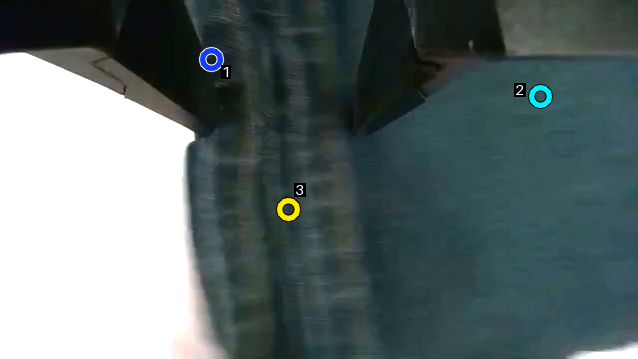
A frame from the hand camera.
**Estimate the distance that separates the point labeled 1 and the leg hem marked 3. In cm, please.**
roughly 5.5cm

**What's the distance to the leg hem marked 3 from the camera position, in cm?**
roughly 11.0cm

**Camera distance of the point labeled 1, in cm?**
roughly 10.5cm

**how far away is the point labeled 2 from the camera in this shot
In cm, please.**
roughly 12.1cm

